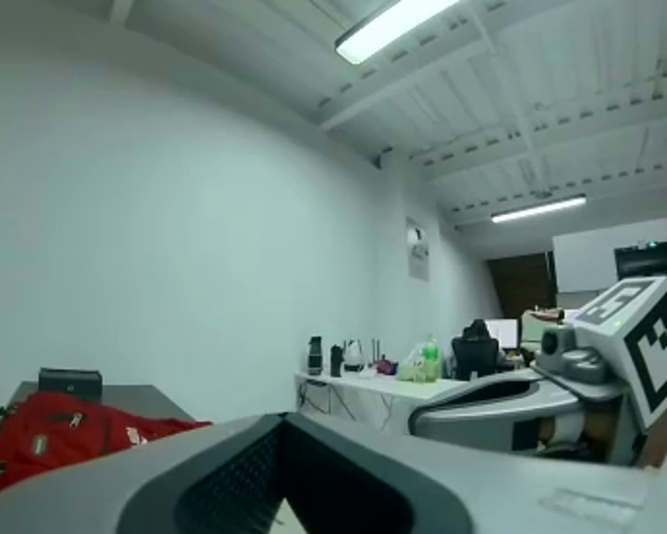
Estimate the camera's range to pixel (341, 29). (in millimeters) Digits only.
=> 1633
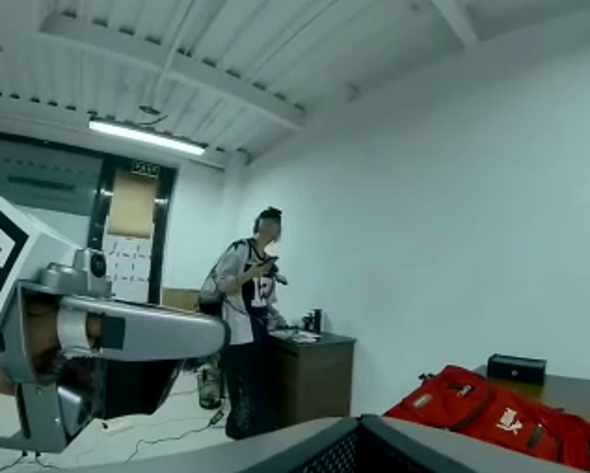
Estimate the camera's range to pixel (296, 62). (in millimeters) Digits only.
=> 2342
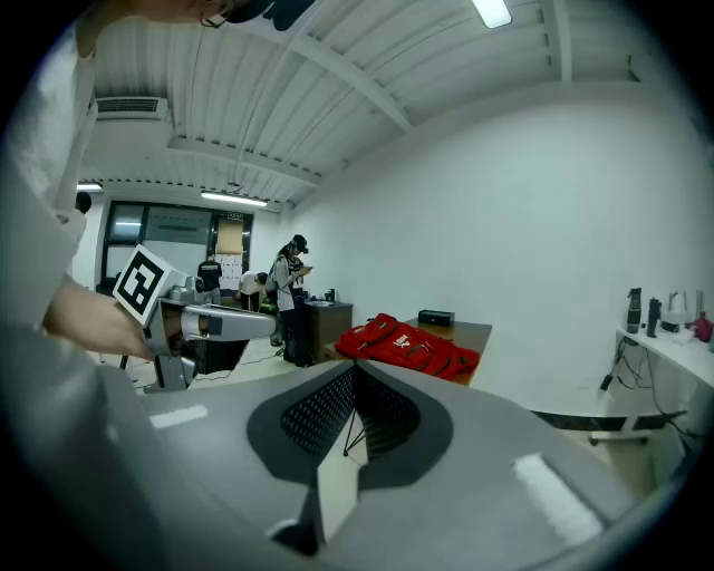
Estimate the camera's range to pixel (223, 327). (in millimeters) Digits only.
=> 148
